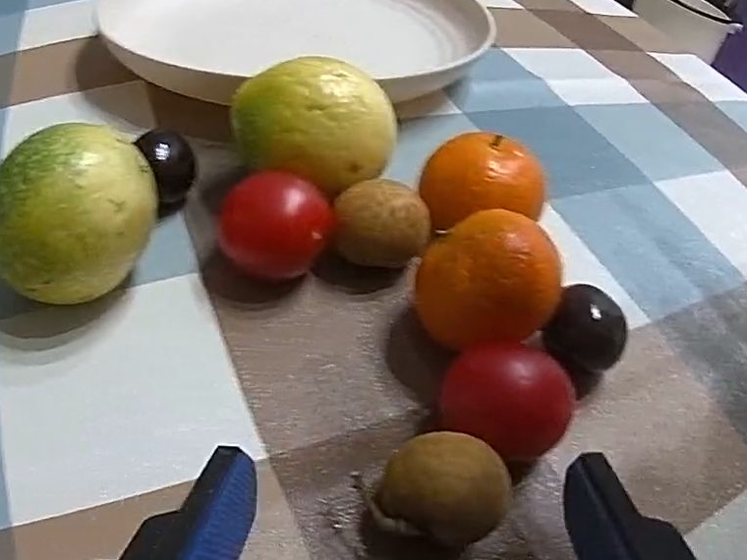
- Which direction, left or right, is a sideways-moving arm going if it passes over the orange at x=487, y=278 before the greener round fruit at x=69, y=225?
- left
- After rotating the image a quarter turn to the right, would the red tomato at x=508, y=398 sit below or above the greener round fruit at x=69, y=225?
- below
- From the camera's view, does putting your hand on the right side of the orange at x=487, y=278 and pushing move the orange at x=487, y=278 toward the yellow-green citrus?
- yes
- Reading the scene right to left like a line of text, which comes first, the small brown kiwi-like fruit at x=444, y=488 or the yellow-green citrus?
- the small brown kiwi-like fruit
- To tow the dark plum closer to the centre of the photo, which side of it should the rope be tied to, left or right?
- left
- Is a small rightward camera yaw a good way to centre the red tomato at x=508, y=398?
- yes
